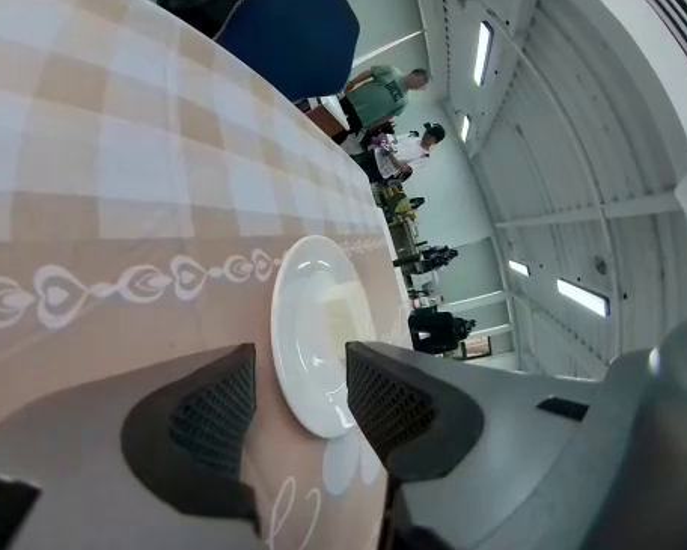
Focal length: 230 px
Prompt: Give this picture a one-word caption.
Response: Reaching

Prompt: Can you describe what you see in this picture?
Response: A gripper is positioned around a white plate with a pale object on it, on a table with a checked and heart-patterned covering, while people stand in the background of a large room.

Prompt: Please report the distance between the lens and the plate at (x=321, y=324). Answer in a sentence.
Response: The depth is 17.8 cm.

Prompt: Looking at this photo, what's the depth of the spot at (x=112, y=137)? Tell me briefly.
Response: Close to 4.9 cm.

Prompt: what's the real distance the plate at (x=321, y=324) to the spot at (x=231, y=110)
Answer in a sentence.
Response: The distance is about 17.4 cm.

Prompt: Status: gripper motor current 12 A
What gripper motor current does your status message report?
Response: 12 A

